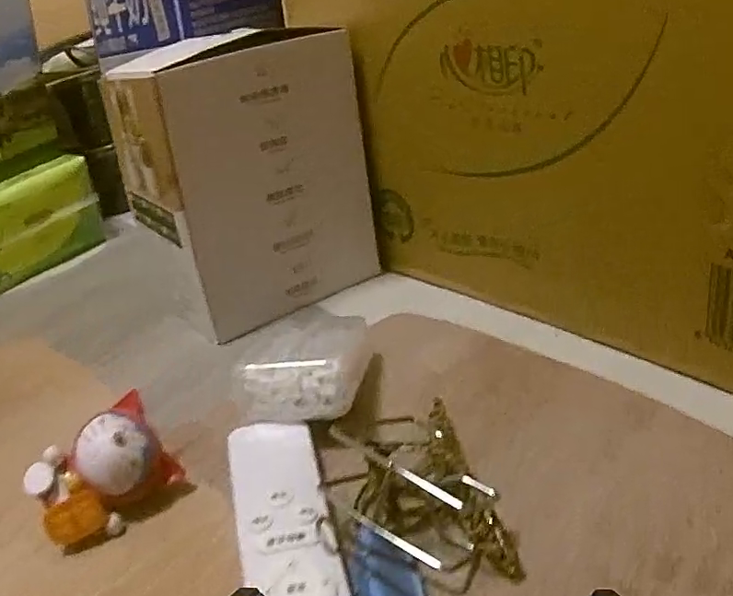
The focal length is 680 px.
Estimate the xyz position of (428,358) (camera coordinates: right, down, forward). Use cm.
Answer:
(3.5, 3.4, 38.8)

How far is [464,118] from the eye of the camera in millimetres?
389

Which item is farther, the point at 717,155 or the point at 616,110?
the point at 616,110

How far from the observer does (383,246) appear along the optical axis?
1.637 feet

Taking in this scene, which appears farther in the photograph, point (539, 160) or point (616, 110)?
point (539, 160)

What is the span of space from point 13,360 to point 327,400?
29.7 cm

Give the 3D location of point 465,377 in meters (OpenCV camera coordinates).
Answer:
(0.053, 0.042, 0.367)

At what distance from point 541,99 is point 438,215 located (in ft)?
0.390

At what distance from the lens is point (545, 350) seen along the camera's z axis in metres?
0.379

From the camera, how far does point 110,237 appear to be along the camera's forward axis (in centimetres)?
68.7

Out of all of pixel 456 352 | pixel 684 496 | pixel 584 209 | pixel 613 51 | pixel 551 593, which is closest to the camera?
pixel 551 593

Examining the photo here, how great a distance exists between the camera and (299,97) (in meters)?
0.421

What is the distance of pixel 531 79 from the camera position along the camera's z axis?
1.120ft

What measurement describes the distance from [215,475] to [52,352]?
0.230 metres

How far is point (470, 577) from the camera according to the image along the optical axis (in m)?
0.245

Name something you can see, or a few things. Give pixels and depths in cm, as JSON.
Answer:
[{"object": "remote", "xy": [299, 569], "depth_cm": 24.4}, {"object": "blue clip", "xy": [391, 588], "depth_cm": 23.0}]

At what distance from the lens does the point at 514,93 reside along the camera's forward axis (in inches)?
13.96

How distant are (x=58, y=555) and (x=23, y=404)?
0.163m
